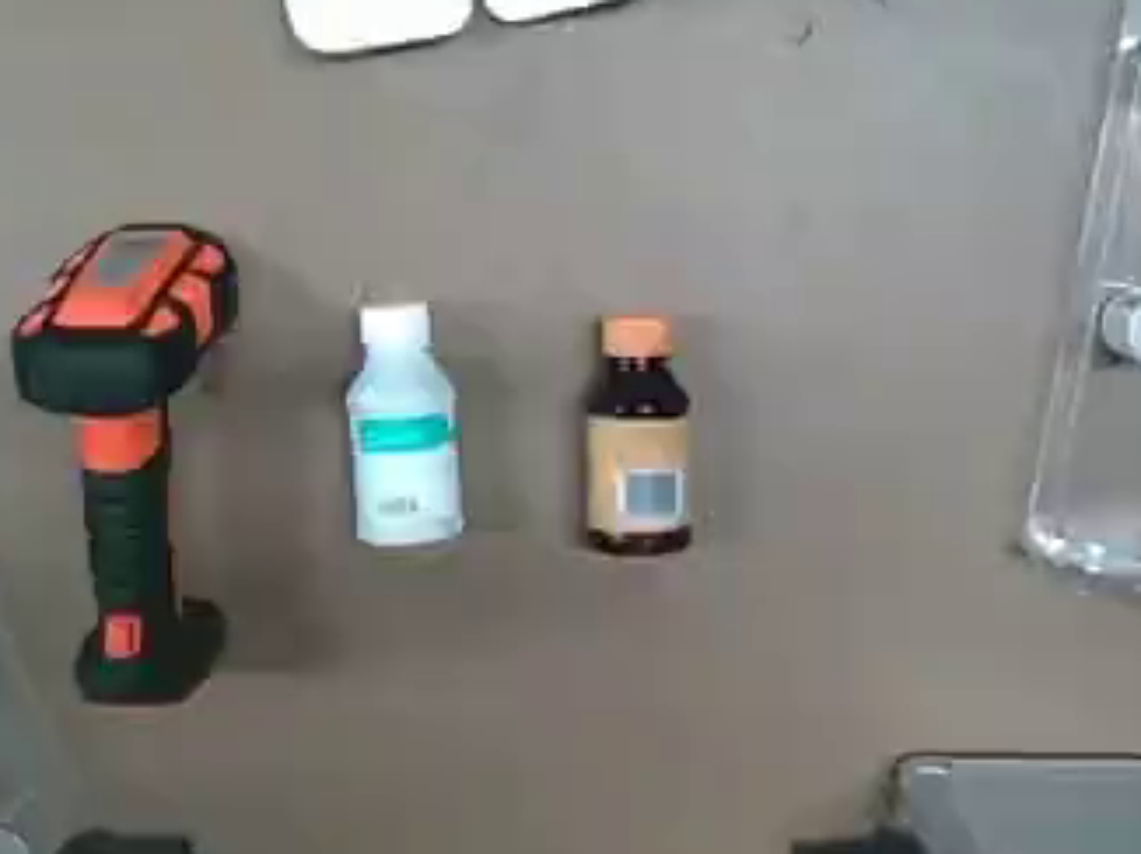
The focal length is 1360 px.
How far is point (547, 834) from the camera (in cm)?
63.1
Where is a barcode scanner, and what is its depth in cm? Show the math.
Position in the image: (141, 302)
Edge pixels: (124, 229), (124, 701)
Size in pixels = 701 − 229 = 472 px
True size ≈ 19.4 cm
Distance = focal length × true size / size in pixels = 1360 × 19.4 / 472 = 55.9 cm
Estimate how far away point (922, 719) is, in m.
0.614
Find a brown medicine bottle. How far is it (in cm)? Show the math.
Position in the image: (638, 407)
Edge pixels: (634, 316), (640, 554)
Size in pixels = √((640 − 634)² + (554 − 316)²) = 238 px
True size ≈ 9.8 cm
Distance = focal length × true size / size in pixels = 1360 × 9.8 / 238 = 56.0 cm
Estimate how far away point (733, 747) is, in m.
0.620
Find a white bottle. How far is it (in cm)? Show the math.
Position in the image: (400, 400)
Edge pixels: (395, 307), (411, 545)
Size in pixels = √((411 − 395)² + (545 − 307)²) = 239 px
True size ≈ 9.8 cm
Distance = focal length × true size / size in pixels = 1360 × 9.8 / 239 = 55.8 cm
